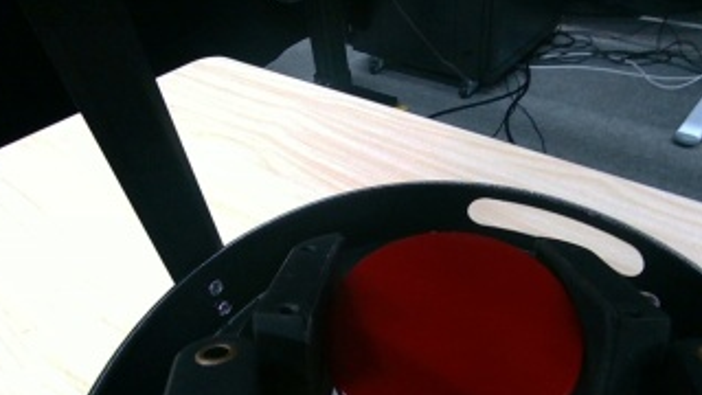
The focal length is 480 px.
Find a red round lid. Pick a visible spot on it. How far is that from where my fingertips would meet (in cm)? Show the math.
Where the fingertips would meet: at (433, 268), depth ≈ 11.2 cm
Red round lid: at (457, 332), depth ≈ 7.9 cm
Ahead = object depth - fingertip depth = 7.9 - 11.2 = -3.3 cm
Right of the fingertips ≈ 0.1 cm
Down from the fingertips ≈ 0.9 cm
Distance = √(ahead² + right² + down²) = √((-3.3)² + 0.1² + 0.9²) = 3.4 cm
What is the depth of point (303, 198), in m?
0.31
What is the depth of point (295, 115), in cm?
39.4
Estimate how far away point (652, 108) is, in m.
1.58
